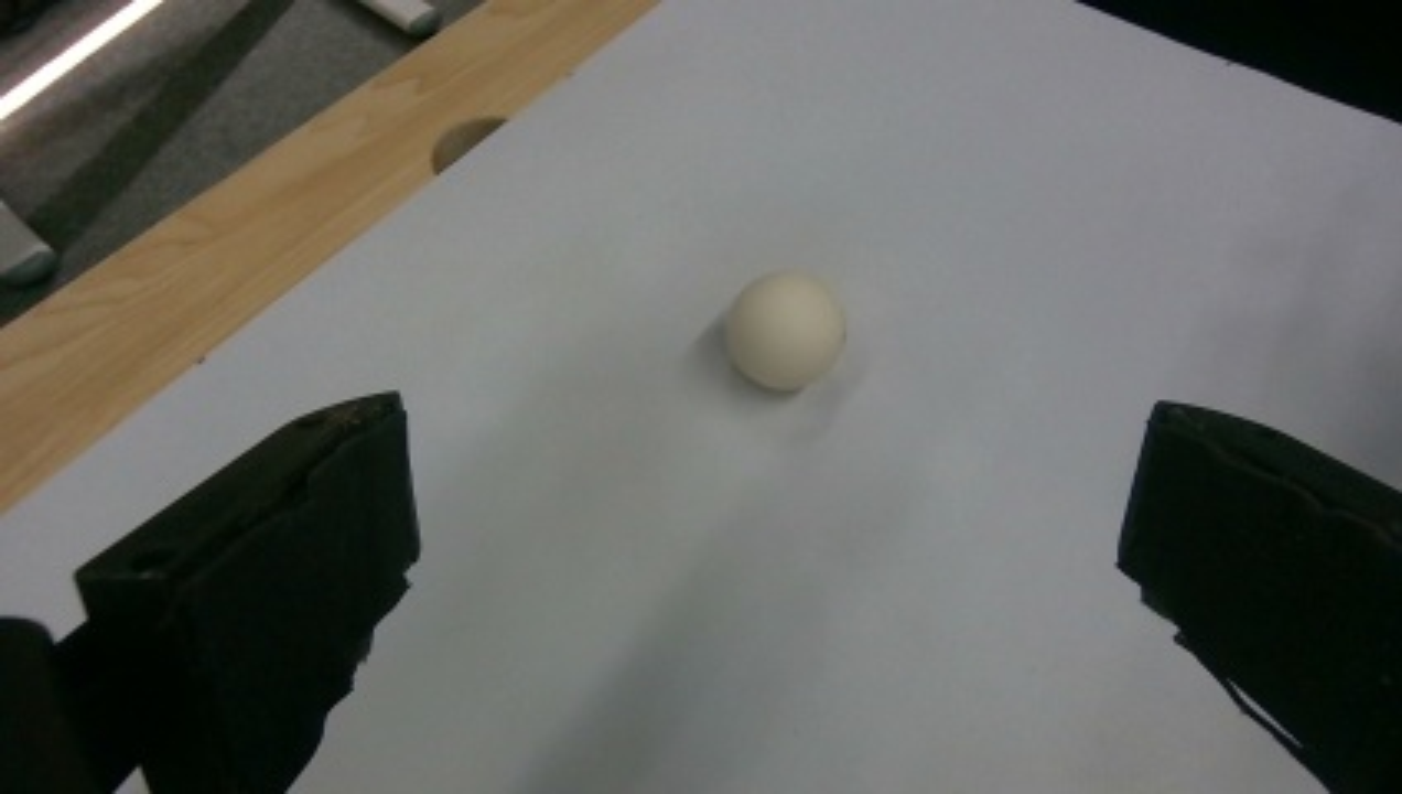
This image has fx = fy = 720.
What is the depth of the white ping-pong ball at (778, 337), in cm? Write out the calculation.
Physical span ≈ 3.9 cm
Edge pixels: (743, 373), (827, 288)
Span in pixels = sqrt((827 - 743)^2 + (373 - 288)^2) = 120 px
Depth = focal length * physical span / span in pixels = 720 * 3.9 / 120 = 23.4 cm
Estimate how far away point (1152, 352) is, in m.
0.270
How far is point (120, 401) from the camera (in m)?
0.277
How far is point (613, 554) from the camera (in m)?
0.229
